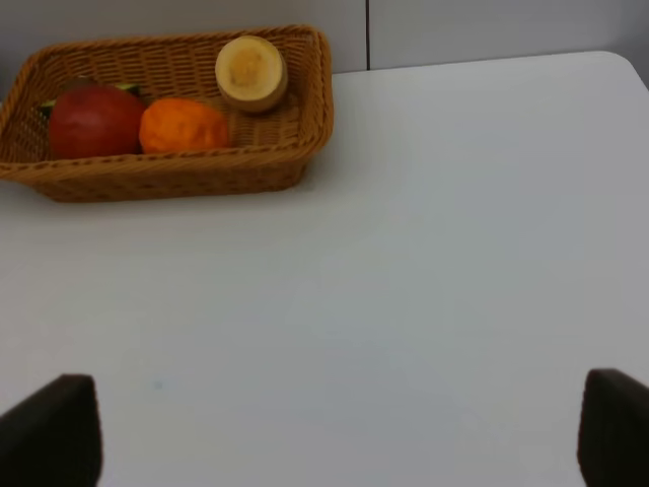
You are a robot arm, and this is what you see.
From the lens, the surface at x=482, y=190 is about 0.52 meters away.
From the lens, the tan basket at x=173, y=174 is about 0.49 meters away.
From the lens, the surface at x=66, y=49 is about 0.60 meters away.
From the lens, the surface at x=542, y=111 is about 0.58 meters away.
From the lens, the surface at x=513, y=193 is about 0.51 meters away.
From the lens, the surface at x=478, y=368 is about 0.41 meters away.
